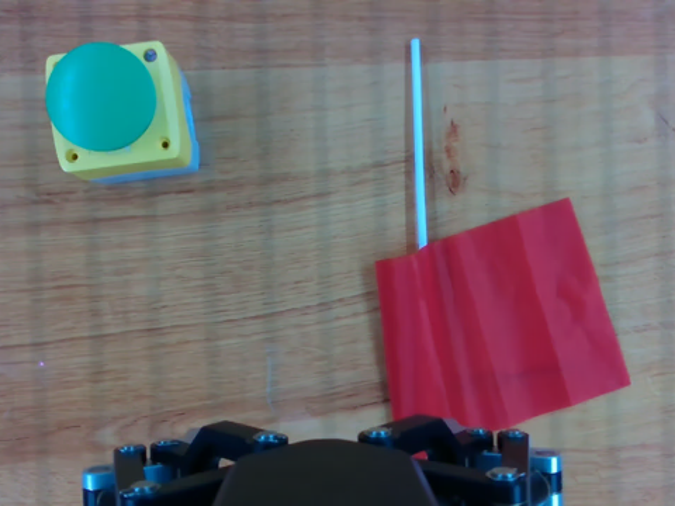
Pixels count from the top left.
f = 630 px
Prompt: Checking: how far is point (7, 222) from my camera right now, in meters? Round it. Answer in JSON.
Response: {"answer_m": 0.44}

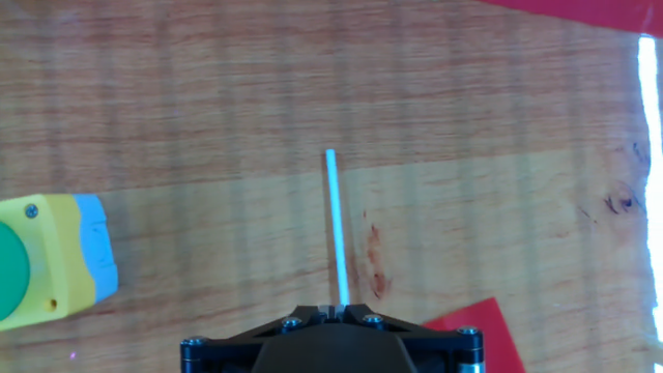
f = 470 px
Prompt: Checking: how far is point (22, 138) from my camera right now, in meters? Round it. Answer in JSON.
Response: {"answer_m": 0.32}

